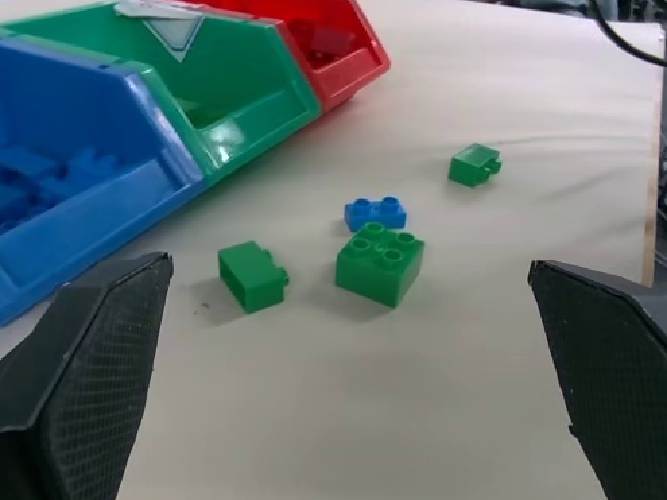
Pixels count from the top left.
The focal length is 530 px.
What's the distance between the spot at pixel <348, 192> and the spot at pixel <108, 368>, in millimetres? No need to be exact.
267 mm.

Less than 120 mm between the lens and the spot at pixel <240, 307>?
Nope.

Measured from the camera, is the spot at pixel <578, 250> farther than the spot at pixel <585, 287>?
Yep.

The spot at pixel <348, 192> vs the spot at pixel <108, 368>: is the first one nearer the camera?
Nope.

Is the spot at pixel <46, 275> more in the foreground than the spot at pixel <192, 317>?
Yep.

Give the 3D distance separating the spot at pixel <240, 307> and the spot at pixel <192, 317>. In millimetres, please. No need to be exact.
22 mm.

